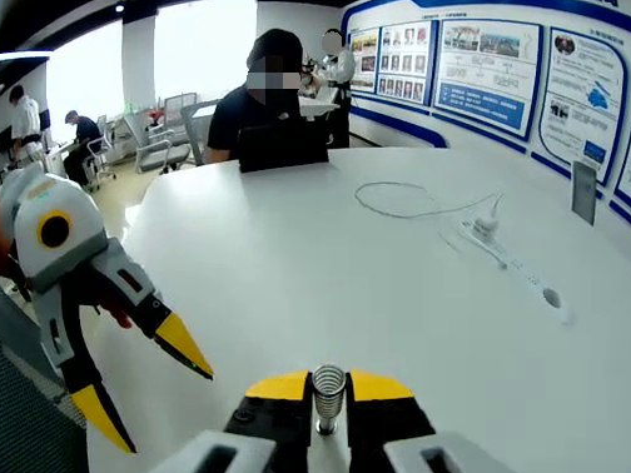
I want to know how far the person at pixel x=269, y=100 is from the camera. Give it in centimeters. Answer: 85.9 cm
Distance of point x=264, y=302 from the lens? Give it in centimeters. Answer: 27.8 cm
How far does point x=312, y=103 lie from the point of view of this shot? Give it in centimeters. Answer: 210.9 cm
